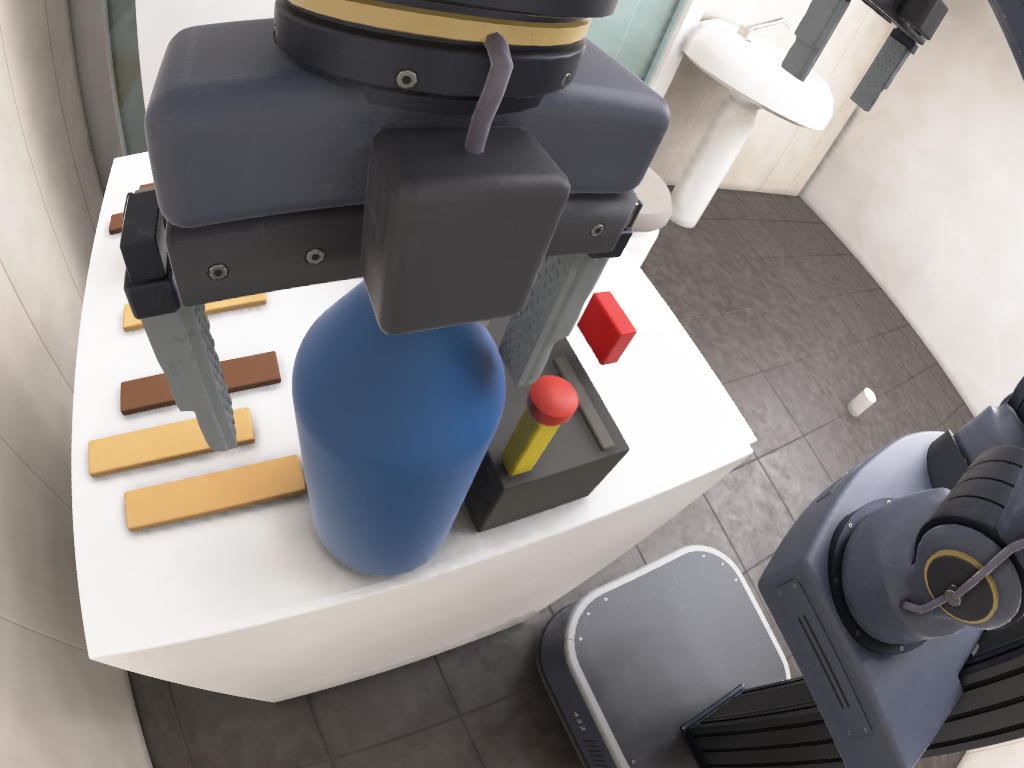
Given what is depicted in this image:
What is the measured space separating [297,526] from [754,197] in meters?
3.277

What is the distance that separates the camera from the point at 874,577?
35.1cm

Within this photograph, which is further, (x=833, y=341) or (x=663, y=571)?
(x=833, y=341)

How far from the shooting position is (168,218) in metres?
0.080

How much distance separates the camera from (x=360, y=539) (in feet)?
0.913

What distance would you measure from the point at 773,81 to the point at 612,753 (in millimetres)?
2069

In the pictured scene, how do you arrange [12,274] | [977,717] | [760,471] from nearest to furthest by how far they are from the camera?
[977,717]
[12,274]
[760,471]

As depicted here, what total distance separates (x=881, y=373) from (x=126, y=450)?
2.846 m

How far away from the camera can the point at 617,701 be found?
2.838ft

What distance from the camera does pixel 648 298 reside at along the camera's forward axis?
0.594m

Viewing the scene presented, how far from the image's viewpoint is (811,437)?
178.8cm

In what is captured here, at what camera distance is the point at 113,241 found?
17.34 inches

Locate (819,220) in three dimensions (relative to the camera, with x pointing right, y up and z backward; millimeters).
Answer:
(2072, 1102, -3059)

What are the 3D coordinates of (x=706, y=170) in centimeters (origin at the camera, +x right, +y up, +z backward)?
(86.8, 95.3, -213.7)

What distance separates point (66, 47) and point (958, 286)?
4.063 m

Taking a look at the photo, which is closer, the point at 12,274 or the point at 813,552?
the point at 813,552

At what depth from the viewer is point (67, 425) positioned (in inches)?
34.86

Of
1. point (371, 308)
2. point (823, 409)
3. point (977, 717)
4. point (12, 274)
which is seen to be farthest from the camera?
point (823, 409)

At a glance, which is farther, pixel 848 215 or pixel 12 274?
pixel 848 215

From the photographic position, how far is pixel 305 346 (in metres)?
0.215

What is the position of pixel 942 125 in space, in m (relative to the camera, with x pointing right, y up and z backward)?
(2.498, 1.500, -2.112)

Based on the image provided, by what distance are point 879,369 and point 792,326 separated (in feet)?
1.966

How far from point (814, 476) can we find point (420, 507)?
72.55 inches
